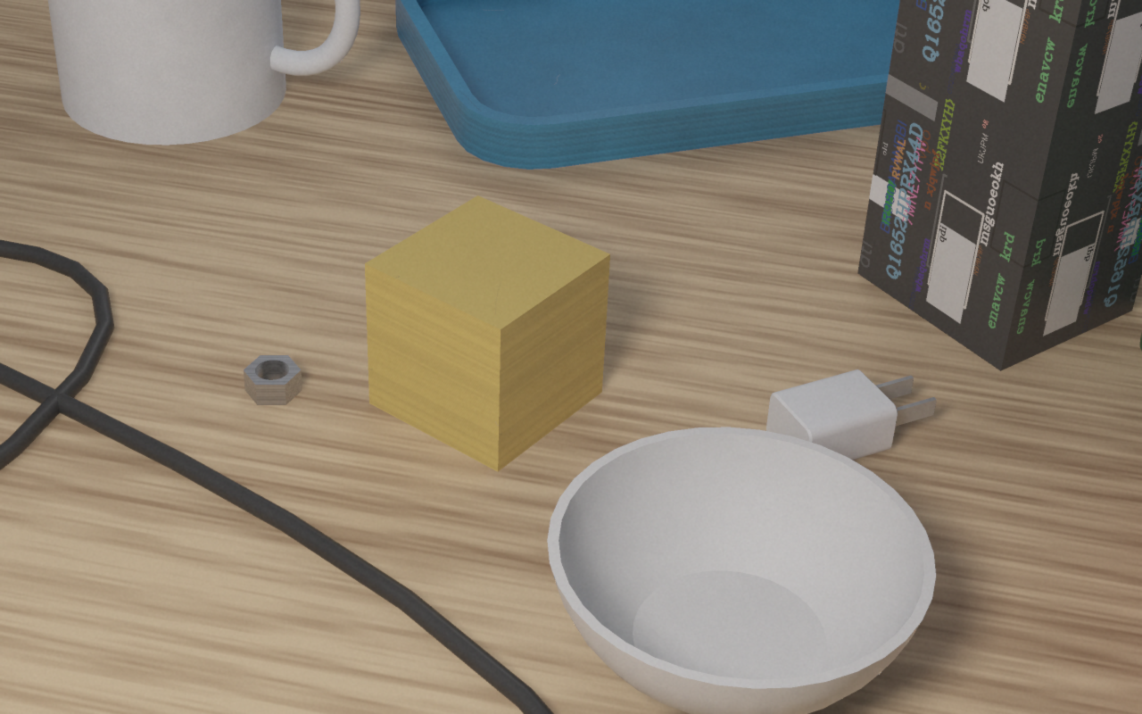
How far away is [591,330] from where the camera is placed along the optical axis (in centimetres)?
58.0

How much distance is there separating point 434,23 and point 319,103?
84 mm

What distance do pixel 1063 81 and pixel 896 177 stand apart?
87 mm

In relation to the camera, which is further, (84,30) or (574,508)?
(84,30)

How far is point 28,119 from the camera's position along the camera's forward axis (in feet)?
2.414

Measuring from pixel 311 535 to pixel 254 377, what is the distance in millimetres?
77

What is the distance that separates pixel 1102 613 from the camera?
52.6cm

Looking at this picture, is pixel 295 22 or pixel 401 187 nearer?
pixel 401 187

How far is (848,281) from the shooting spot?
66.2cm

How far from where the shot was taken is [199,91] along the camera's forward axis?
71.4 centimetres

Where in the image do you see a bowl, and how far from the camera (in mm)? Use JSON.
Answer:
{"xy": [740, 569], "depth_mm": 528}

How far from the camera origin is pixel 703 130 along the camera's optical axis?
73.3 cm

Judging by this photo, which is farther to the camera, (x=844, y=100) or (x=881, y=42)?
(x=881, y=42)

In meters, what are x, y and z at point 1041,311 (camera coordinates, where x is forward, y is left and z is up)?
(0.616, -0.158, 0.015)

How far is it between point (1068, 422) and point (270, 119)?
1.118ft

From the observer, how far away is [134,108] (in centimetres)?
71.4

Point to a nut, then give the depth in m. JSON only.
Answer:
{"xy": [272, 380], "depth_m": 0.587}

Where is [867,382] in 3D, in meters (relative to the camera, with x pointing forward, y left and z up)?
(0.582, -0.094, -0.008)

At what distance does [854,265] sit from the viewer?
2.201 feet
